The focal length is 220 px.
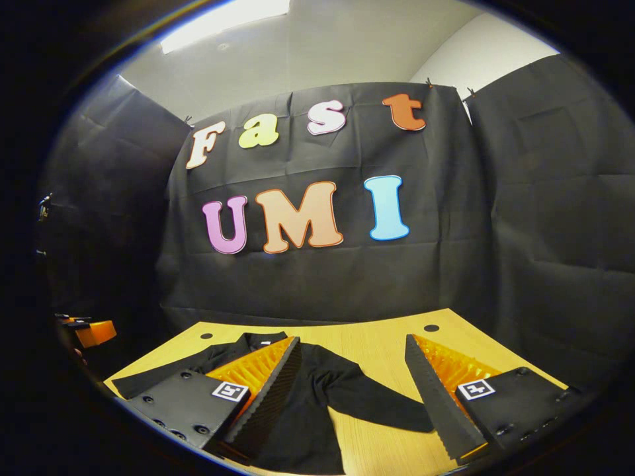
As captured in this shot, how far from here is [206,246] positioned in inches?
41.04

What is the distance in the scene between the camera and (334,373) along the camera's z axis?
43.0cm

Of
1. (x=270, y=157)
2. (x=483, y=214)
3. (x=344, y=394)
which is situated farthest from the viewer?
(x=270, y=157)

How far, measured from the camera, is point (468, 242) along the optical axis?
29.67 inches

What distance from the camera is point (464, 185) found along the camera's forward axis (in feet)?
2.478

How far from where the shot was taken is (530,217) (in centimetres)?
54.8

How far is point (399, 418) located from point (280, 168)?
1093mm

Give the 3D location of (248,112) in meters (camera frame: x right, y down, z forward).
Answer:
(-0.446, -0.863, 1.061)

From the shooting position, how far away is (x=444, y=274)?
2.548 ft

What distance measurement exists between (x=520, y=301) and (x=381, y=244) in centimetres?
70.3

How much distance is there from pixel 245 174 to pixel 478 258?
1.173 metres

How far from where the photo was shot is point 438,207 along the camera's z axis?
2.578 feet

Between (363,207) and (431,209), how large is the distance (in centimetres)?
28.3

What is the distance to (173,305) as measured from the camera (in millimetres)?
1044

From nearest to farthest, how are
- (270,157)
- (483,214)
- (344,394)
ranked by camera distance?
(344,394)
(483,214)
(270,157)

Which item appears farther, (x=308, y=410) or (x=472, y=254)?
(x=472, y=254)

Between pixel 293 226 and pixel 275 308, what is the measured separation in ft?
1.402

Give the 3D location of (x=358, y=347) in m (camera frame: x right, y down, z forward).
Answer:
(0.114, 0.366, 0.562)

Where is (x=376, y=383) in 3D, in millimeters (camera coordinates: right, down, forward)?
(119, 369, 372)

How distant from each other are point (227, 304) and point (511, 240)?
54.09 inches

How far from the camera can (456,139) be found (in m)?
0.751

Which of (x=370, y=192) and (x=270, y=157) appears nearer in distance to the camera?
(x=370, y=192)

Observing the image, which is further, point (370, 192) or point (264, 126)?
point (264, 126)
